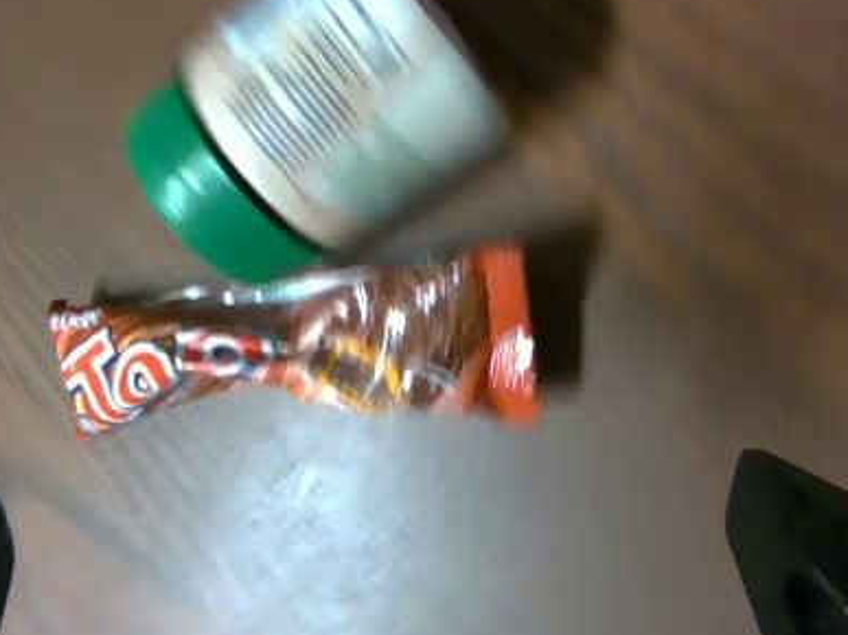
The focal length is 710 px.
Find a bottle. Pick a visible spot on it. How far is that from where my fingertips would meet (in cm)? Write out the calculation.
Where the fingertips would meet: at (349, 531), depth: about 9.5 cm
Bottle: at (325, 110), depth: about 15.9 cm
Forward = object depth - fingertip depth = 15.9 - 9.5 = 6.4 cm
Right of the fingertips: about -0.5 cm
Down from the fingertips: about -7.1 cm
Total distance = sqrt(forward^2 + right^2 + down^2) = sqrt(6.4^2 + (-0.5)^2 + (-7.1)^2) = 9.6 cm
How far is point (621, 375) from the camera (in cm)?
19.3
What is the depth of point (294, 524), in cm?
23.2
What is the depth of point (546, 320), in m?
0.20
